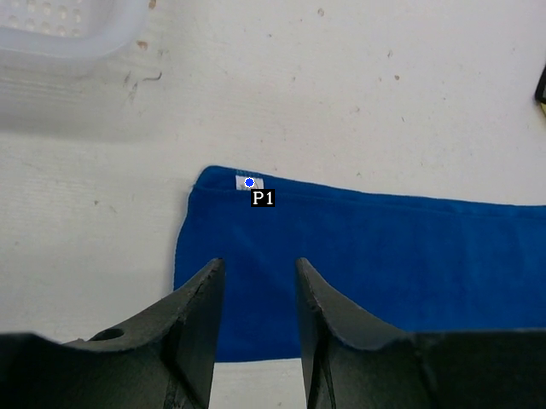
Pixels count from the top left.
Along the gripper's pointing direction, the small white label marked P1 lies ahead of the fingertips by 5.0 inches.
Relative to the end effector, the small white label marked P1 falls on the left.
